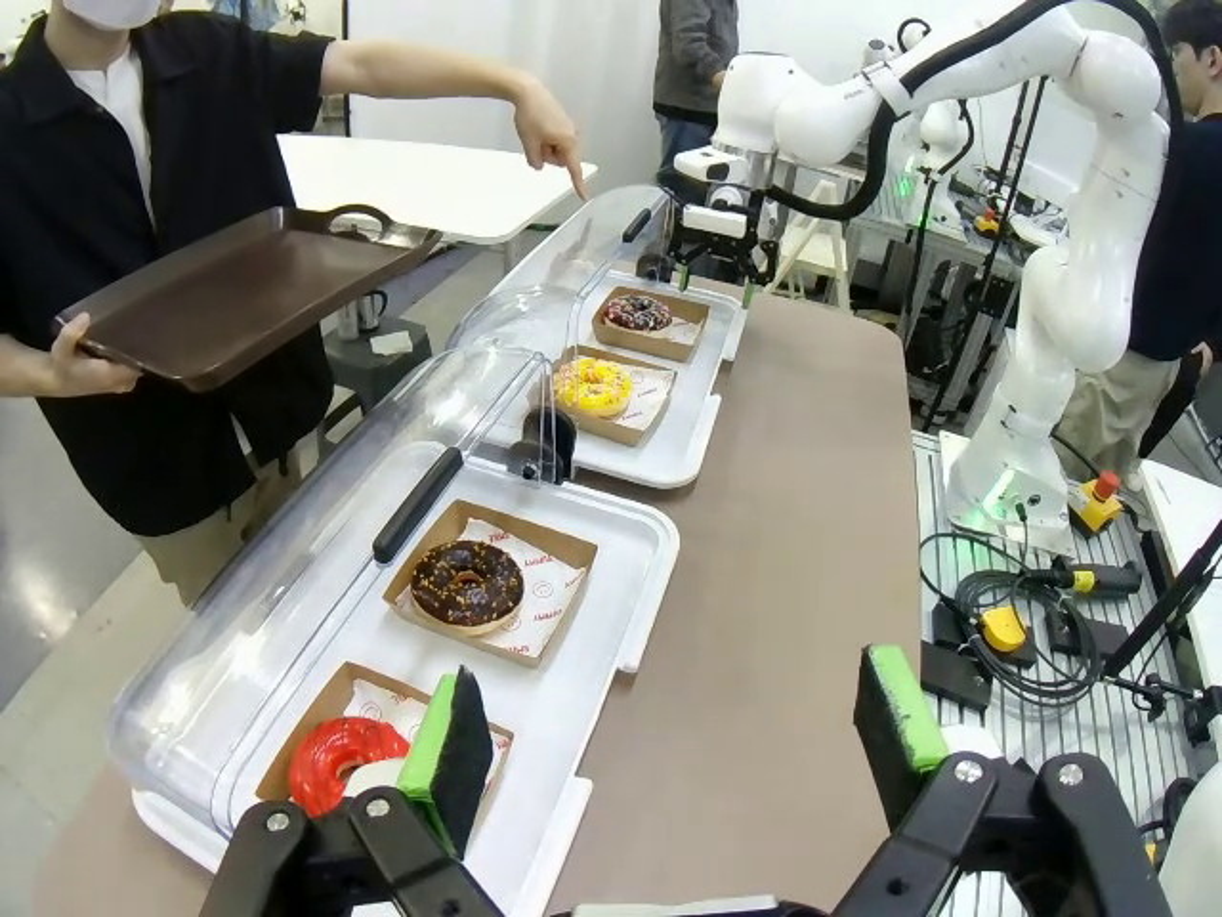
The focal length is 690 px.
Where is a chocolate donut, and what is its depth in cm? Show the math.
Location: (464, 581)
Edge pixels: (411, 584), (522, 584)
Apparent span = 522 - 411 = 111 px
Actual span ≈ 9.1 cm
Depth = focal length * actual span / apparent span = 690 * 9.1 / 111 = 56.6 cm
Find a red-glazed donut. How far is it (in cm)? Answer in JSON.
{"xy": [346, 744], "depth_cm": 42.4}
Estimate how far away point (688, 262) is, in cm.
92.2
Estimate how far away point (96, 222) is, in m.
0.47
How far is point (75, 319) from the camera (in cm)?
45.3
